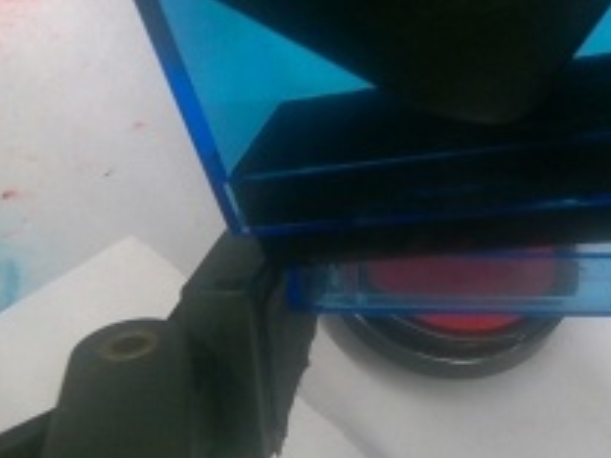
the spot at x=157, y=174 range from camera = 0.200 metres
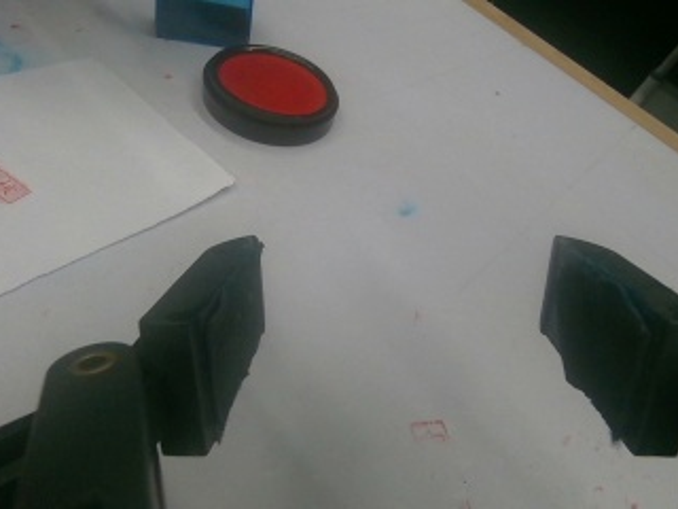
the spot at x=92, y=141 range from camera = 0.198 metres
